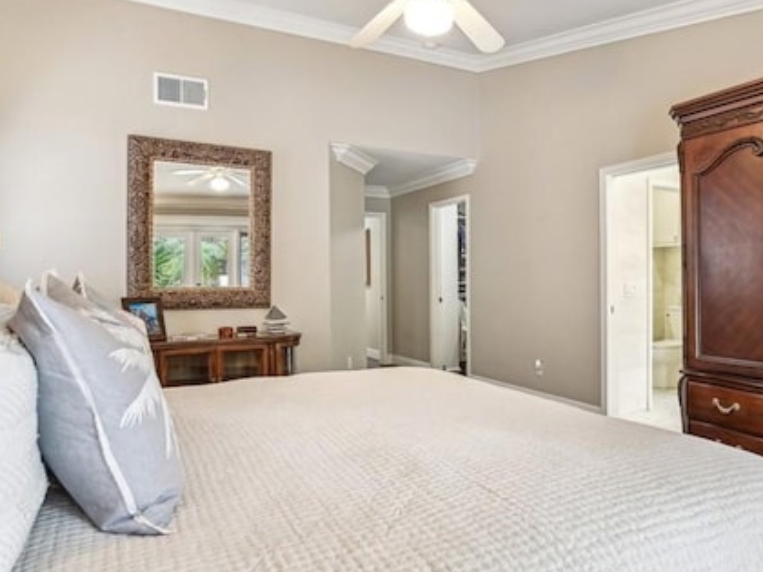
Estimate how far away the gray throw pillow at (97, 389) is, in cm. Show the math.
Edges: (57, 277), (114, 533)
True size ≈ 40.9 cm
Size in the image = √((114 − 57)² + (533 − 277)²) = 262 px
Focal length ≈ 570 px
Distance from the camera = focal length × true size ÷ size in the image = 570 × 40.9 ÷ 262 = 89.0 cm
